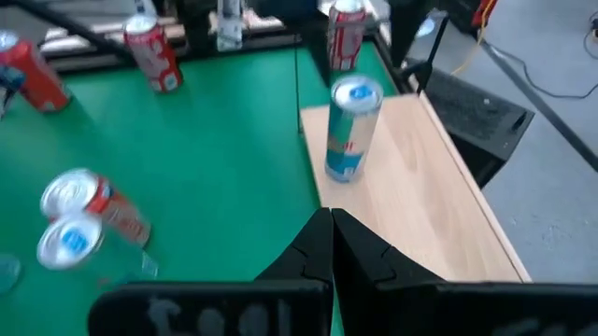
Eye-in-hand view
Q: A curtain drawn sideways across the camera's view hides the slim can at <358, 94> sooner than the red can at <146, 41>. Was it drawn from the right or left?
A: right
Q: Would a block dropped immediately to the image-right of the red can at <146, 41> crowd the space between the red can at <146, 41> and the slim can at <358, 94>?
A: yes
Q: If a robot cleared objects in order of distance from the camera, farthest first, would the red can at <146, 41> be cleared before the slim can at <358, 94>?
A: yes
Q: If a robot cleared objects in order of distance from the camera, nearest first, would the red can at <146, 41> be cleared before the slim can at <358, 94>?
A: no
